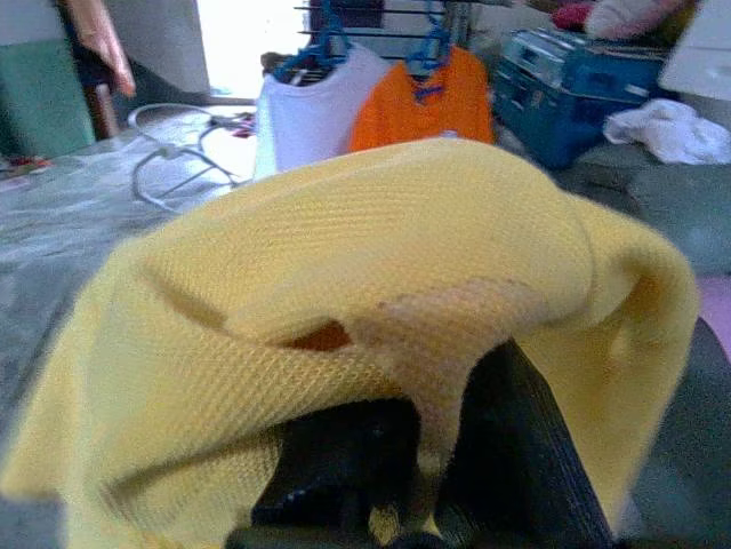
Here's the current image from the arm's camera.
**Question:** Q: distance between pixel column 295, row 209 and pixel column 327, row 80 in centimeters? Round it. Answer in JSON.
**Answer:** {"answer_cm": 84}

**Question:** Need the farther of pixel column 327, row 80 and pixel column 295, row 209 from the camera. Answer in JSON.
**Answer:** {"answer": "pixel column 327, row 80"}

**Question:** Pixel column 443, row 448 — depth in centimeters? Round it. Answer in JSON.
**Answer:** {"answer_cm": 6}

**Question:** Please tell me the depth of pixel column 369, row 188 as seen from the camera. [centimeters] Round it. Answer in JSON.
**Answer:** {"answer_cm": 7}

